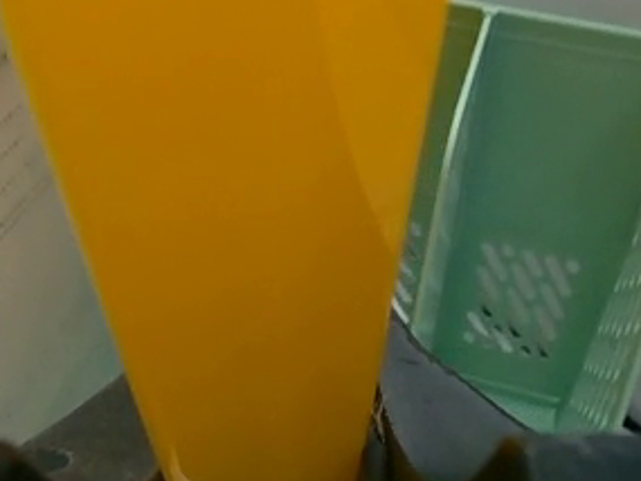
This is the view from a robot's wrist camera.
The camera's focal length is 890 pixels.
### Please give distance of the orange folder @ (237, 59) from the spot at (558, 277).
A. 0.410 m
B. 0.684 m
A

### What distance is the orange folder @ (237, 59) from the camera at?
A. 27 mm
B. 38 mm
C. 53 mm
C

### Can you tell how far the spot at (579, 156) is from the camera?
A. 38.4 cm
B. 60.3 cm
A

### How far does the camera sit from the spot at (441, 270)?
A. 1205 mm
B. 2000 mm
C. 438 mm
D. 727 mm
C

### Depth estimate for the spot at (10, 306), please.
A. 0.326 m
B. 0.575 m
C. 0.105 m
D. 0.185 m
A

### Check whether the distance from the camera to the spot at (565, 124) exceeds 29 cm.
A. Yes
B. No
A

